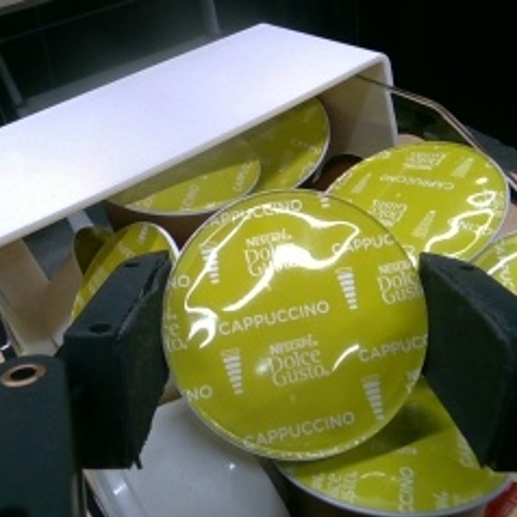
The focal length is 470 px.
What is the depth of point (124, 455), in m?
0.073
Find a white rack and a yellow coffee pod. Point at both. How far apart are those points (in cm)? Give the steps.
White rack: at (22, 177), depth ≈ 12.4 cm
Yellow coffee pod: at (294, 326), depth ≈ 7.9 cm
Difference in the image plane ≈ 7.5 cm
Depth difference = 12.4 - 7.9 = 4.5 cm
Distance = √(difference in the image plane² + depth difference²) = √(7.5² + 4.5²) = 8.7 cm
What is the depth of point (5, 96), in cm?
156.4
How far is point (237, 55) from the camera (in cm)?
16.4
